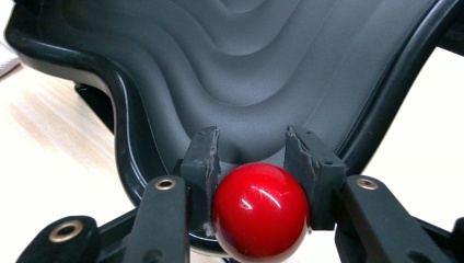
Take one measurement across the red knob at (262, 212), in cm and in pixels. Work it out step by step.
Physical size ≈ 3.0 cm
Endpoints: (212, 212), (309, 212)
Apparent size = 309 - 212 = 97 px
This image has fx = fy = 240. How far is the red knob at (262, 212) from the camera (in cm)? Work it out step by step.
Depth = focal length · physical size / apparent size = 240 · 3.0 / 97 = 7.4 cm
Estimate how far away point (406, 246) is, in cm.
4.8
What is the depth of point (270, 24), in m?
0.169
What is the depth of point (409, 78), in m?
0.125
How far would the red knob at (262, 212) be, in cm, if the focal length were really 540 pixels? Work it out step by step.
Depth = focal length · physical size / apparent size = 540 · 3.0 / 97 = 16.7 cm
